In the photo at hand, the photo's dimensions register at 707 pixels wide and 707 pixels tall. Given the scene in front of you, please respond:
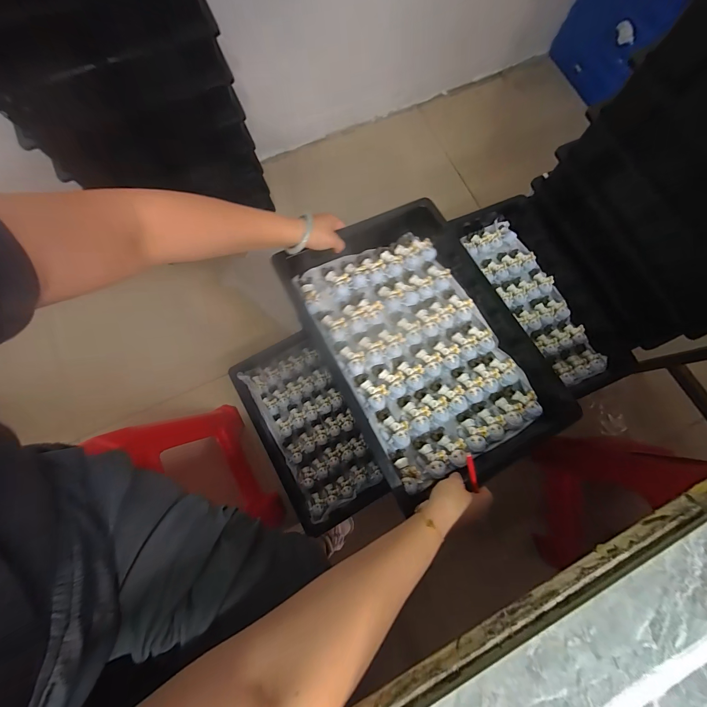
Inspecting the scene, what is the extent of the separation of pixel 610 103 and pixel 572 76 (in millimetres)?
1100

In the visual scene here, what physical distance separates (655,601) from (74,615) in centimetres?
49.0

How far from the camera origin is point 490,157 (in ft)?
3.86

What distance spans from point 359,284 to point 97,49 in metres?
0.59

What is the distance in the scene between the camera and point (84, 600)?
29.9 centimetres

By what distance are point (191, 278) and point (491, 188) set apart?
115.5cm

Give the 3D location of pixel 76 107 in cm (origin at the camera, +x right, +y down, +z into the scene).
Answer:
(-52.5, -46.7, 57.4)

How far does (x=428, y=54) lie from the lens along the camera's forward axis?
1.09 metres

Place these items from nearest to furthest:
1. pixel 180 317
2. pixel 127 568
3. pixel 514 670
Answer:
1. pixel 514 670
2. pixel 127 568
3. pixel 180 317

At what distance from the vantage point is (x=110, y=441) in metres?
0.53

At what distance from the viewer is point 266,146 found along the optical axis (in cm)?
113.4

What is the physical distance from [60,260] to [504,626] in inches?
17.19

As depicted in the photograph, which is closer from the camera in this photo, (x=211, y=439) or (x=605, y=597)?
(x=605, y=597)

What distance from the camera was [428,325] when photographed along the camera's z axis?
1.685 ft

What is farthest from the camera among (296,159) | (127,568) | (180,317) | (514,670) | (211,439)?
(296,159)

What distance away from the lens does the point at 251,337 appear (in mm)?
1080

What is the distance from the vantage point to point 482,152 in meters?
1.18

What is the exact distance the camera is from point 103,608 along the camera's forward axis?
315 mm

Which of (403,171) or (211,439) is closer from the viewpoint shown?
(211,439)

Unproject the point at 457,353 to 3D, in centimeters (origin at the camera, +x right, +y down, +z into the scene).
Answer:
(17.3, 0.0, 50.5)

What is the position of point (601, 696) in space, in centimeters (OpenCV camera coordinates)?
(16.7, 23.2, 20.4)

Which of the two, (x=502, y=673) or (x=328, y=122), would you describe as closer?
(x=502, y=673)

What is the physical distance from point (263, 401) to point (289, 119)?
94.7 centimetres
